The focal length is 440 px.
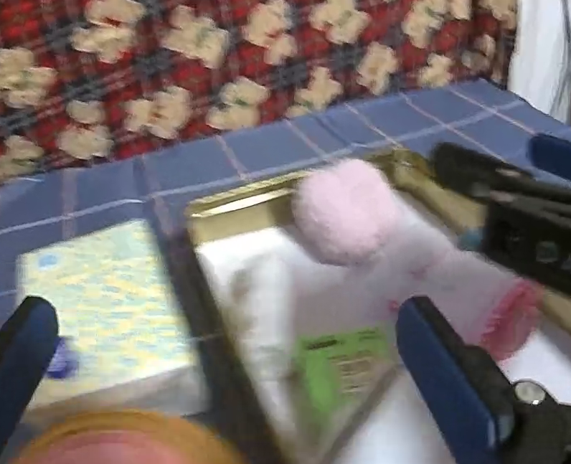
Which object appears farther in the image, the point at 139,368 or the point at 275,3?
the point at 275,3

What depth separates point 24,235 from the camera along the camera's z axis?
14.00 inches

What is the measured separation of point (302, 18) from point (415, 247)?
34.9 centimetres

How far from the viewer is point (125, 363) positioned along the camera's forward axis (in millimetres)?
192

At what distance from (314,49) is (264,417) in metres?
0.445

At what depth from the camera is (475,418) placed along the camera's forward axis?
7.9 centimetres

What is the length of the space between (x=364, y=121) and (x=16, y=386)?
0.496m

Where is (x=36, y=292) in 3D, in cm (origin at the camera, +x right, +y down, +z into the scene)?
(-14.4, 4.0, 22.7)

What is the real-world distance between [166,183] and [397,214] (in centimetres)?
23.4

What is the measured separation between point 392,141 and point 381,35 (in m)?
0.162

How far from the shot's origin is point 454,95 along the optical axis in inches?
22.92

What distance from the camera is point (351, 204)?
0.301 m

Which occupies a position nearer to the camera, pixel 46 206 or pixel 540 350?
pixel 540 350

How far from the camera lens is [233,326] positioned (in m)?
0.216

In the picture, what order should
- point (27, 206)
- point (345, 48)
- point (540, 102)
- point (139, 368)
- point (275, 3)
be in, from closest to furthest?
point (139, 368), point (27, 206), point (275, 3), point (345, 48), point (540, 102)

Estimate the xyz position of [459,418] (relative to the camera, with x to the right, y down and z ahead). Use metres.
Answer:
(0.039, 0.042, 0.086)

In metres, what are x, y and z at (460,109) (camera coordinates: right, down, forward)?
(0.241, -0.158, 0.546)

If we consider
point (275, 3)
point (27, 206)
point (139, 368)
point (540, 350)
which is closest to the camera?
point (139, 368)

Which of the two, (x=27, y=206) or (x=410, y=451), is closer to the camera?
(x=410, y=451)

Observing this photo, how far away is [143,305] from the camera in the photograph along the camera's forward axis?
0.221m

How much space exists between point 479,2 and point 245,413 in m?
0.632

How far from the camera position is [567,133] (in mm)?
475

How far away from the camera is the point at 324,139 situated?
488 mm
